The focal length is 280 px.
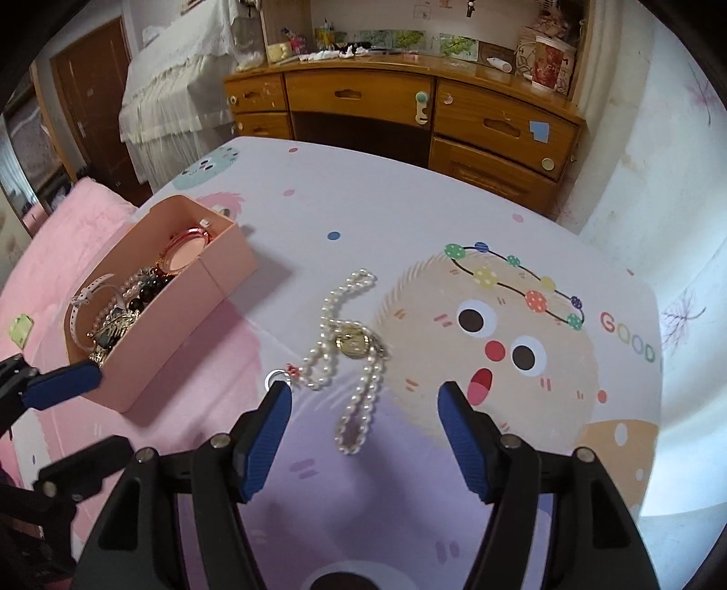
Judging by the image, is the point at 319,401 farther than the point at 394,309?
No

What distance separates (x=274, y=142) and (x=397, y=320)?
349mm

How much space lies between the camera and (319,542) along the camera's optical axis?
4.35 inches

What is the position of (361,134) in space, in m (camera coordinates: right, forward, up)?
(-0.009, 0.720, 0.542)

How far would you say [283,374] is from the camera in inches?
6.46

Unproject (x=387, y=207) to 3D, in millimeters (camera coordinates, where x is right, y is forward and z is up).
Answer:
(21, 243, 97)

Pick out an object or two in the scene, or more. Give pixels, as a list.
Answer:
- pearl necklace (347, 344)

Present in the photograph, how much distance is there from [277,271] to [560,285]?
0.233 metres

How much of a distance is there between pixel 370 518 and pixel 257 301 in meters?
0.162

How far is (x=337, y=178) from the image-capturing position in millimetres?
273

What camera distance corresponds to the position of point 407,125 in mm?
592

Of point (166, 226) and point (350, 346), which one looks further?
point (166, 226)

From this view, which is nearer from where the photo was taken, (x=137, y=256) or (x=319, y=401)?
(x=319, y=401)

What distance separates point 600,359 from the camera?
6.11 inches

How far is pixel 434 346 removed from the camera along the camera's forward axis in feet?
0.558

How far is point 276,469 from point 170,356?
117 millimetres

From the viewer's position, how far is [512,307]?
0.183m

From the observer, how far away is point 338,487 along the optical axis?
128 mm
